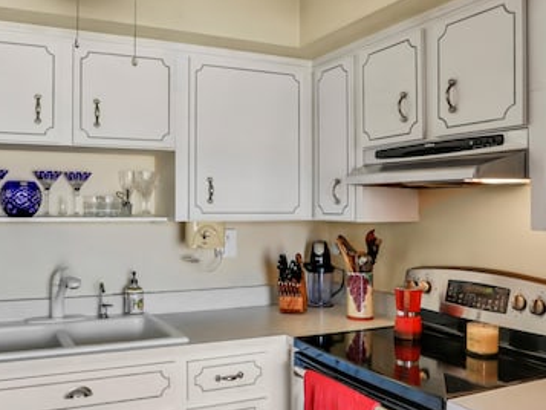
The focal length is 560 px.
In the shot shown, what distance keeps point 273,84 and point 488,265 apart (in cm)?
123

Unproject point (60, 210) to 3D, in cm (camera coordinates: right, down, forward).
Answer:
(-94, 2, 243)

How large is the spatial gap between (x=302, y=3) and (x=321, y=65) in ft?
0.97

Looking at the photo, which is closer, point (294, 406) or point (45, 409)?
point (45, 409)

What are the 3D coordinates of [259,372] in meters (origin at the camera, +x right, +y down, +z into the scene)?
(-0.06, 0.65, 2.22)

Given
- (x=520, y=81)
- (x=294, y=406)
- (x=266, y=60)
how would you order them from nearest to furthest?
(x=520, y=81) < (x=294, y=406) < (x=266, y=60)

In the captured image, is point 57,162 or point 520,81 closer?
point 520,81

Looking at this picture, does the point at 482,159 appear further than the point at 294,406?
No

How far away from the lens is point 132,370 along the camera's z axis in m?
1.98

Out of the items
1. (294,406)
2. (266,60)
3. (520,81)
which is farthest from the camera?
(266,60)

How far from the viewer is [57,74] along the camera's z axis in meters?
2.20

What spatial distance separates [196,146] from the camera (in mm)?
2481

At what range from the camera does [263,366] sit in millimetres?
2225

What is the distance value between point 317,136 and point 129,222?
0.97m

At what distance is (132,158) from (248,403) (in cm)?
121

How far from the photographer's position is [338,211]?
2.57 m

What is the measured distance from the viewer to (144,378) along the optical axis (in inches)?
78.9

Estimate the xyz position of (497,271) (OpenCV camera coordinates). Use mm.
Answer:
(814, 242, 2139)

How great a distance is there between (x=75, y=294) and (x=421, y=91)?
5.48 ft

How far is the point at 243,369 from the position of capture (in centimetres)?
219

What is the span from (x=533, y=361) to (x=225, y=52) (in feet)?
5.66

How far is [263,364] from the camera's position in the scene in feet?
7.30

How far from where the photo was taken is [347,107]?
2.51 metres
